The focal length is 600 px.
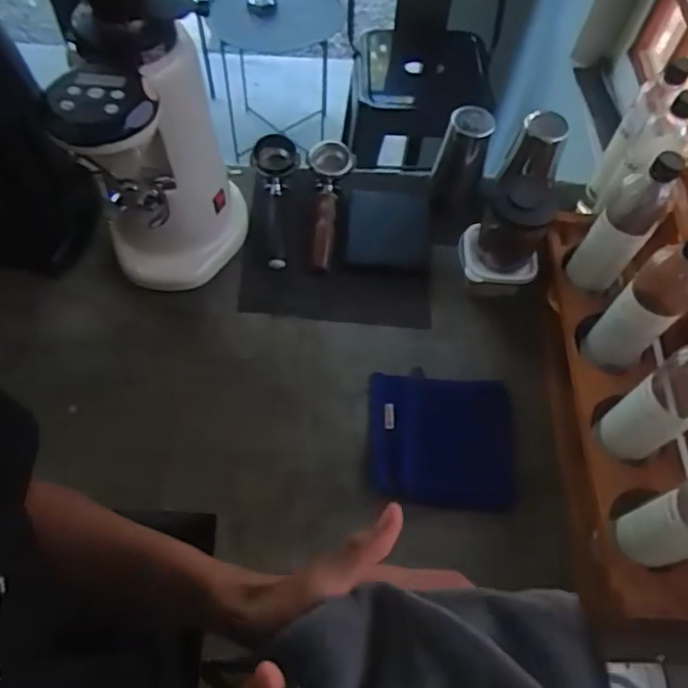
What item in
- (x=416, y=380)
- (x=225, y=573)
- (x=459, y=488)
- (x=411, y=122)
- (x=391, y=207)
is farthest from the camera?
(x=411, y=122)

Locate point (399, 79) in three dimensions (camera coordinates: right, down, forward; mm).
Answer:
(138, -662, 1506)

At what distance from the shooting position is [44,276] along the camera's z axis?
89.4cm

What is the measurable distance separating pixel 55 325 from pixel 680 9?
115.8cm

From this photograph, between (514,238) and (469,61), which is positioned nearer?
(514,238)

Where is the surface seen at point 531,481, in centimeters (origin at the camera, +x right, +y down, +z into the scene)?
(24.1, 17.6, 76.7)

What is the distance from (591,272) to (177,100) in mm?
567

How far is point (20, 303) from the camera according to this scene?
84.7 cm

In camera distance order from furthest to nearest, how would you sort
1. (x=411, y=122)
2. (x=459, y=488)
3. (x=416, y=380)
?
(x=411, y=122) > (x=416, y=380) > (x=459, y=488)

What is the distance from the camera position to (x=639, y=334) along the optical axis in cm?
72.6

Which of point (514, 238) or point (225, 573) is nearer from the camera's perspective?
point (225, 573)

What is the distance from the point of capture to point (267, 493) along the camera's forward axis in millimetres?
776

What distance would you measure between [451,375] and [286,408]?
0.238 m

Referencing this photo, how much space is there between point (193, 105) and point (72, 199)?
24.7cm

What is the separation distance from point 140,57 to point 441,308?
0.514 metres

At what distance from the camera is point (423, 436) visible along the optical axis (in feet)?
2.613

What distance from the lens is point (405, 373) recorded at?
0.856 metres

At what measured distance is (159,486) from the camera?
0.773m

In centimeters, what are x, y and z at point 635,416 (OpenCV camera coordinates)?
(32.5, 8.1, 67.0)

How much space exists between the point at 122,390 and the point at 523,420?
0.551 meters

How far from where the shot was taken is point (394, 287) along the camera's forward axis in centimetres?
91.3

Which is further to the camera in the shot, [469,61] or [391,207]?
[469,61]

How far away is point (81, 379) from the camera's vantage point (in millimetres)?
820
